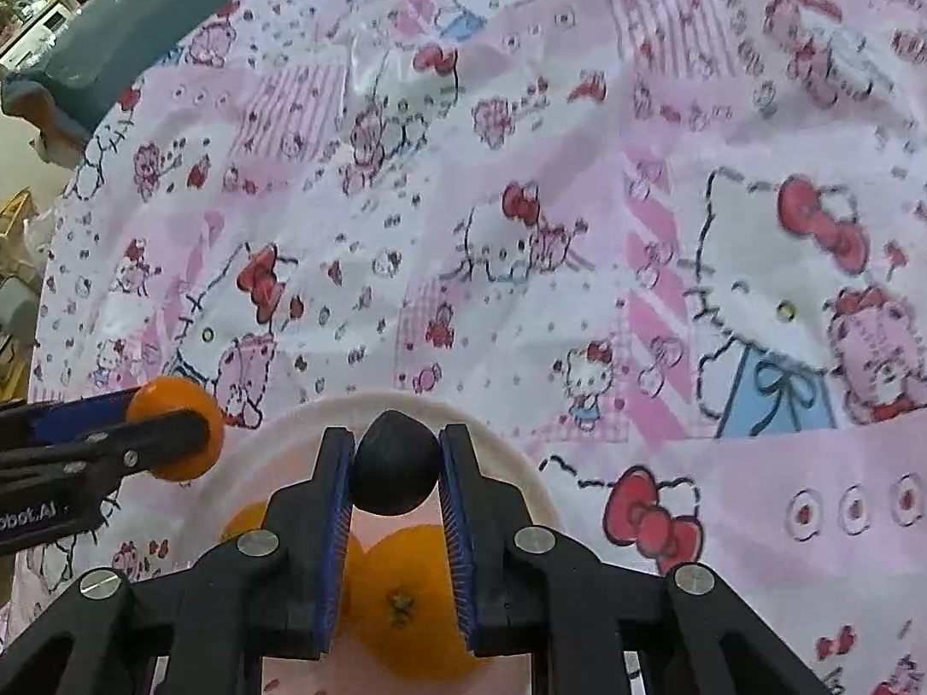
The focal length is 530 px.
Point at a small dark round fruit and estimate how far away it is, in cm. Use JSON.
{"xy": [396, 464], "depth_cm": 10.7}
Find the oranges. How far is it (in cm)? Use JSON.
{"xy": [409, 604], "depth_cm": 15.5}
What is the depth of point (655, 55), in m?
0.267
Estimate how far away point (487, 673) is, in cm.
16.8
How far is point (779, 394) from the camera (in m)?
0.164
